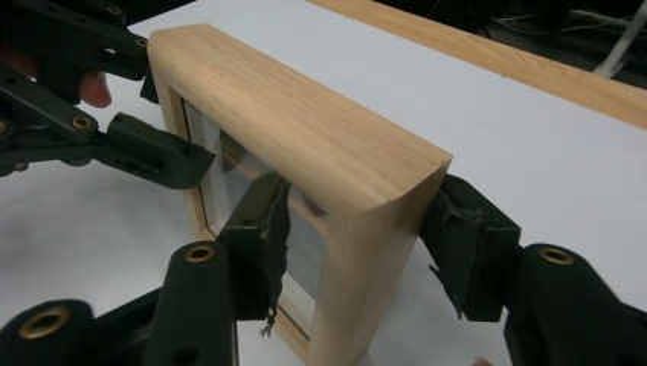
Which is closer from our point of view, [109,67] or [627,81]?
[109,67]

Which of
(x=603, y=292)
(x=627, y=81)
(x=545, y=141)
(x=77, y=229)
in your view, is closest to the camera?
(x=603, y=292)

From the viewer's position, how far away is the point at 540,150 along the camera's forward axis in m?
0.24

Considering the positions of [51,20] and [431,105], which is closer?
[51,20]

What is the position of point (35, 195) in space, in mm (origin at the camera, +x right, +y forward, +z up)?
(-211, 242, -10)

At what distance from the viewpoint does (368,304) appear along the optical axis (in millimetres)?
96

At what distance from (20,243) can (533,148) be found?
0.36 meters

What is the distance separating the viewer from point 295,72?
113 mm

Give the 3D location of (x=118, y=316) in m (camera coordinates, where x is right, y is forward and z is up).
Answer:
(-0.039, 0.062, -0.025)

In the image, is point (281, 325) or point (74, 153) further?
point (281, 325)

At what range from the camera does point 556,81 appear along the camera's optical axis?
330 millimetres

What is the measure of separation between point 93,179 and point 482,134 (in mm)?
301

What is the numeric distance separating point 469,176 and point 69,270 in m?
0.27

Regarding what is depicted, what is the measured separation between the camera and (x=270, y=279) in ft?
0.24

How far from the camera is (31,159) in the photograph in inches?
4.46

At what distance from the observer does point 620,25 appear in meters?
1.43

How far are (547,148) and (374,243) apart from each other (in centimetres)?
23.1

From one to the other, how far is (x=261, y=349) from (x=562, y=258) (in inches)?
5.70

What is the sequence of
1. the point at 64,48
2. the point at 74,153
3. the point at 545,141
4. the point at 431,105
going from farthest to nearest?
the point at 431,105, the point at 545,141, the point at 64,48, the point at 74,153

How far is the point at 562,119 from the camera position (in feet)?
0.87

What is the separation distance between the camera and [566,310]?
54mm

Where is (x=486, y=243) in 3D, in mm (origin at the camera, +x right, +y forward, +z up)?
(35, 71, -13)

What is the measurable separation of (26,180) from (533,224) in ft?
1.19
